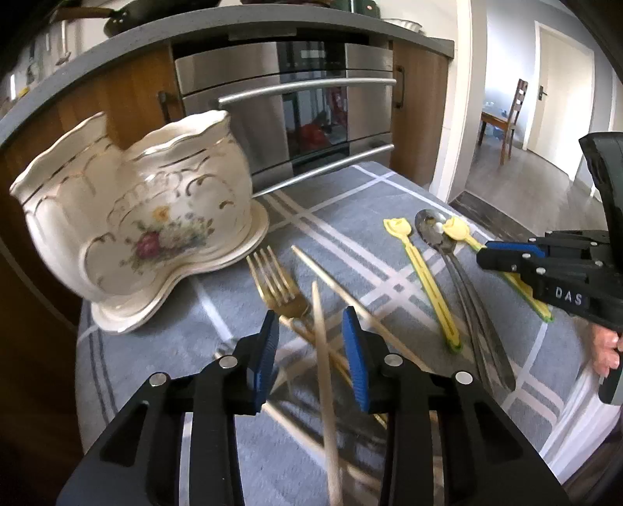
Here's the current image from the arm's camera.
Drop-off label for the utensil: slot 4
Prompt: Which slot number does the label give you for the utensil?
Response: The label gives slot 4.

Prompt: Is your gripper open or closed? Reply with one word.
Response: Open

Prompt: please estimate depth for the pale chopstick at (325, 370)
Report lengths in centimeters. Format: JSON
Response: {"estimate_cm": 12.7}

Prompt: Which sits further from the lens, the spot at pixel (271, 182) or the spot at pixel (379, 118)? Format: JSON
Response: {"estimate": "spot at pixel (379, 118)"}

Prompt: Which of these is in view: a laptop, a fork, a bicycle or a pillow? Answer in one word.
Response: Fork

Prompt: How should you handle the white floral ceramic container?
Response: Gently, with a steady grip

